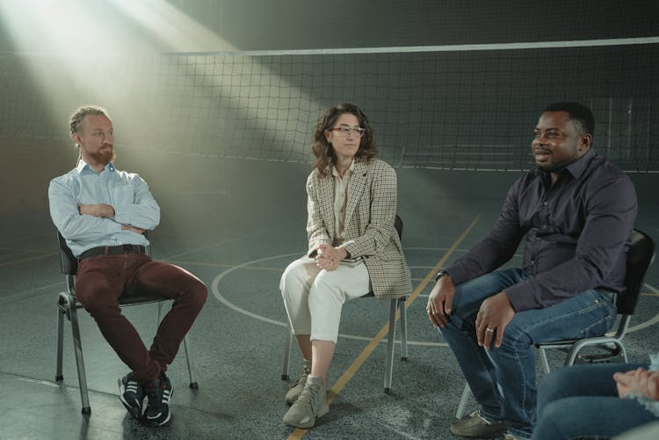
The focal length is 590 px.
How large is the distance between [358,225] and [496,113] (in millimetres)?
11081

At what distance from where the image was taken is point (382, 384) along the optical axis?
10.2 feet

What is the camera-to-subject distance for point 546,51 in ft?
41.3

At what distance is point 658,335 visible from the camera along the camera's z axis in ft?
12.7

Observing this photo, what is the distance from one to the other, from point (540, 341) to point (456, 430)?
617mm

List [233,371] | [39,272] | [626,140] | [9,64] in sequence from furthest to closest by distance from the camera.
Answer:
[626,140]
[9,64]
[39,272]
[233,371]

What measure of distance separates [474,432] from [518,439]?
0.92 feet

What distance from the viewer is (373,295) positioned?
117 inches

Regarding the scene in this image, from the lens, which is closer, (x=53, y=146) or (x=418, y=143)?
(x=53, y=146)

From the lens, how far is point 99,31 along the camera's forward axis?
10438mm

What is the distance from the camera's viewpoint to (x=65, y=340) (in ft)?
12.3

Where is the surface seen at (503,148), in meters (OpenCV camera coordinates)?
(4.06, -1.67, 13.77)

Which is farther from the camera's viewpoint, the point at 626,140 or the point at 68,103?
the point at 626,140

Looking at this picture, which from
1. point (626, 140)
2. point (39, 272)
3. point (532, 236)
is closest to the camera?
point (532, 236)

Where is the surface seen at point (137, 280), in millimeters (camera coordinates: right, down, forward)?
(-951, 298, 2920)

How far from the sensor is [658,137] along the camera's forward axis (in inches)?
465

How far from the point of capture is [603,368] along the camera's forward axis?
1.69 metres

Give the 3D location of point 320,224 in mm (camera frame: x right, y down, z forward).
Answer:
(-50, 26, 3178)

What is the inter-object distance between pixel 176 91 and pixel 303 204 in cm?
357

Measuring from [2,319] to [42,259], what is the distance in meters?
2.44

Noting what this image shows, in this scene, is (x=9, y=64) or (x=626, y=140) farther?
(x=626, y=140)

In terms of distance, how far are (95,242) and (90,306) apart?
47 cm

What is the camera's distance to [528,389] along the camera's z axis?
2.19 meters
